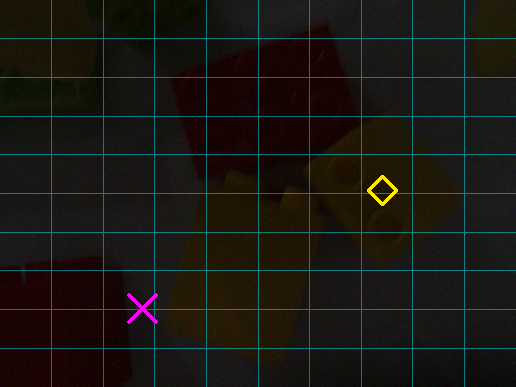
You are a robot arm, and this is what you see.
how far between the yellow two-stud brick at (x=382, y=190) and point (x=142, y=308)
8.9 cm
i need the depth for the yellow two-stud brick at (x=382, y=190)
9.5 cm
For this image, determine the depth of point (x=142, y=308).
13.6 cm
